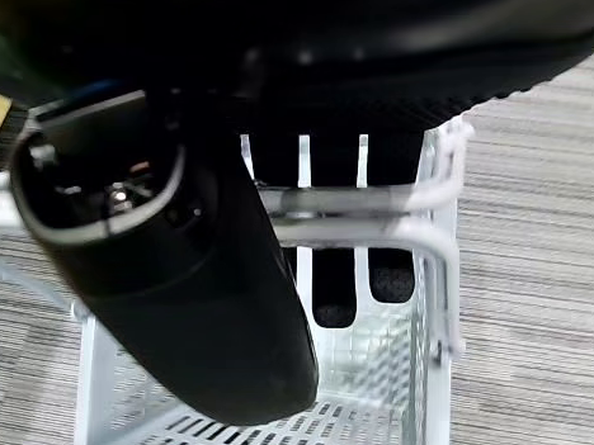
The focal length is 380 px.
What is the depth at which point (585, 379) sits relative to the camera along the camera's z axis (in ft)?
1.87

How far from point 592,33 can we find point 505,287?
68.4 centimetres

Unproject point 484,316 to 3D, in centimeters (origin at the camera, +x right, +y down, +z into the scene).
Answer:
(31.1, 15.7, 62.3)

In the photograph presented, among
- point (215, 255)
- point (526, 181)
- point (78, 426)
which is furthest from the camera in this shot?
point (526, 181)

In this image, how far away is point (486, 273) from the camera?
0.66 meters

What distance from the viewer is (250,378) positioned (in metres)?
0.08

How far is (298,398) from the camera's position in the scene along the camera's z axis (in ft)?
0.30

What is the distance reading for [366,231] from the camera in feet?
0.34

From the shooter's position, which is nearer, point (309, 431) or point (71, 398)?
point (309, 431)

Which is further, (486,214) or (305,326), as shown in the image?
(486,214)

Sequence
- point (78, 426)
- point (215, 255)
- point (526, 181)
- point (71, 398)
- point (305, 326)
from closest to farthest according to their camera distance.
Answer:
point (215, 255)
point (305, 326)
point (78, 426)
point (71, 398)
point (526, 181)

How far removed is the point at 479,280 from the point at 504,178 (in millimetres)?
226

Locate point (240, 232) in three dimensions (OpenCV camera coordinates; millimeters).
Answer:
(-9, 2, 63)

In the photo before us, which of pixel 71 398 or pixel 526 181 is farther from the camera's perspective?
pixel 526 181

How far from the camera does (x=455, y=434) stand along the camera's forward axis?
1.790 ft

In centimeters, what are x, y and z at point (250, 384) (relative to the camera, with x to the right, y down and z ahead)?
(-1.0, 3.4, 7.8)

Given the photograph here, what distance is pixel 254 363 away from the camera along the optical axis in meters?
0.07

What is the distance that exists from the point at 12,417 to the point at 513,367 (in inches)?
31.04

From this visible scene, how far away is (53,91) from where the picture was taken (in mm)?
58

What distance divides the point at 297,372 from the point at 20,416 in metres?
0.71

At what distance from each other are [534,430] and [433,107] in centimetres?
66.5

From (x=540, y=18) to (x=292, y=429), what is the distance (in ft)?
1.25

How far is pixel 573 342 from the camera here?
1.958 ft
